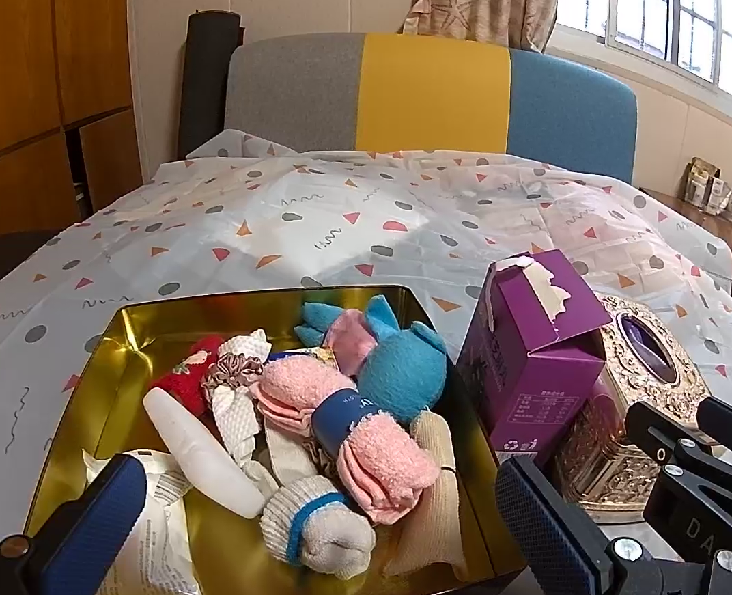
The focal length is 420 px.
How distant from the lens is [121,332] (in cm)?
34.6

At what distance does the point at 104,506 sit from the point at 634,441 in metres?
0.20

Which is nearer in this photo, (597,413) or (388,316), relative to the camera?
(597,413)

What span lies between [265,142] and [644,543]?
3.617ft

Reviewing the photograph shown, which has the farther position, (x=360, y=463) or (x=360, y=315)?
(x=360, y=315)

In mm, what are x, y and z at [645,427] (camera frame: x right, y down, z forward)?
(126, 53, 149)

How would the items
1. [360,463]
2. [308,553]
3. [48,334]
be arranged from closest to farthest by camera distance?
[308,553], [360,463], [48,334]

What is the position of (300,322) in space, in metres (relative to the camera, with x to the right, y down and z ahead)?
(-0.062, 0.024, 0.394)

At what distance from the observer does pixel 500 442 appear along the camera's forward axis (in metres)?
0.26

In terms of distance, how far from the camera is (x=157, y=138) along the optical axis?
136.8 centimetres

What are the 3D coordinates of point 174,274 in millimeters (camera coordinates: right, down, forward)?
(-242, -33, 496)

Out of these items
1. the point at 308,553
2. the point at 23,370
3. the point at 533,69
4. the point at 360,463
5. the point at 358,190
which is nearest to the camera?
the point at 308,553

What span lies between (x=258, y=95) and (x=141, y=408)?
0.98 metres

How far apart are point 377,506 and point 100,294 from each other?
43.8cm

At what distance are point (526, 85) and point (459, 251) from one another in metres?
0.63

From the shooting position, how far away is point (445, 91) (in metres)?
0.96

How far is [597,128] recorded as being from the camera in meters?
0.93

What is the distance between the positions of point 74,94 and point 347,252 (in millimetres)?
1136

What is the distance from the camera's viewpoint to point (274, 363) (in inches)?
10.10

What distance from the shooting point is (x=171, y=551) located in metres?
0.19

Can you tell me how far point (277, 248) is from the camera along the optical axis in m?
0.53

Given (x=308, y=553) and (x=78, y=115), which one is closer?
(x=308, y=553)

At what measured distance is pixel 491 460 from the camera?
0.23m
